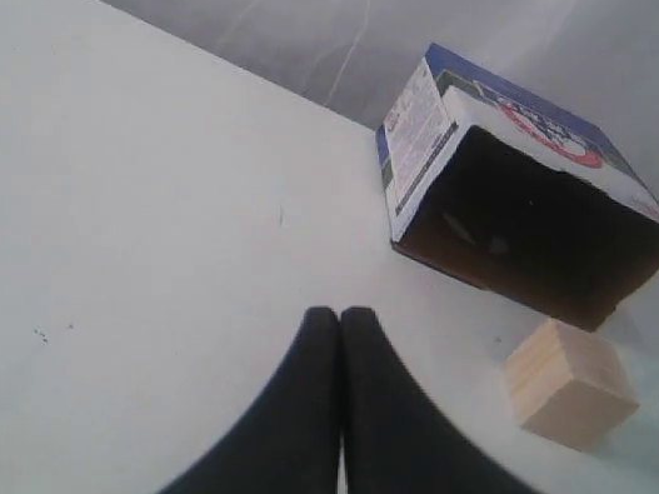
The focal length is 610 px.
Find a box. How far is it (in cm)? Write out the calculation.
Position in the image: (519, 216)
Opposite edges: (379, 128), (657, 271)
Size in pixels = √((657 - 379)² + (271 - 128)²) = 313 px
Physical size ≈ 31.5 cm
Distance = focal length · physical size / size in pixels = 610 · 31.5 / 313 = 61.4 cm
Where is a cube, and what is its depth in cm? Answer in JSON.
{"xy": [569, 384], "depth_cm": 42.2}
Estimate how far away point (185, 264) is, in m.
0.407
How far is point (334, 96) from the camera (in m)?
0.807
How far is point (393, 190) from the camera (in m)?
0.601
